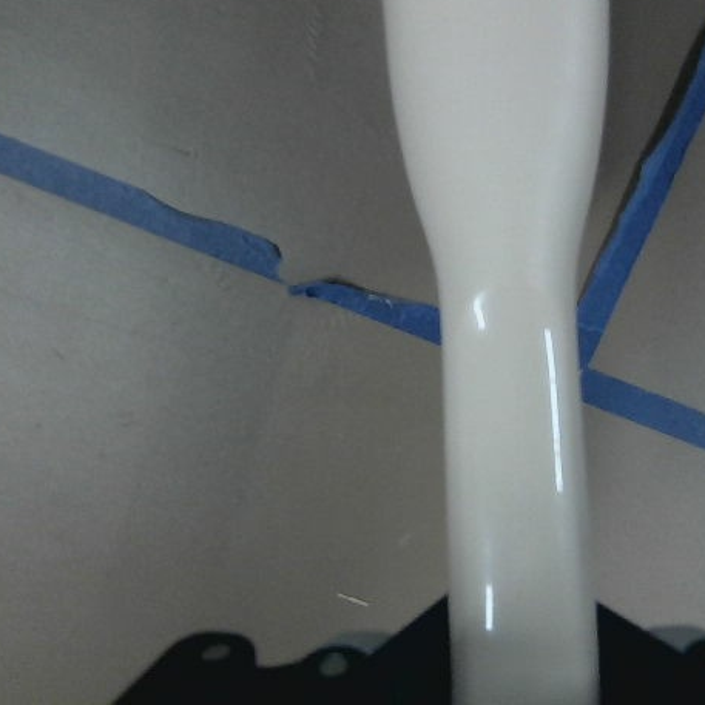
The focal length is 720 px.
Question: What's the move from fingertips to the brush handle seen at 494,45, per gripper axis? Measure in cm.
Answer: left by 0.5, up by 11.2, back by 2.4

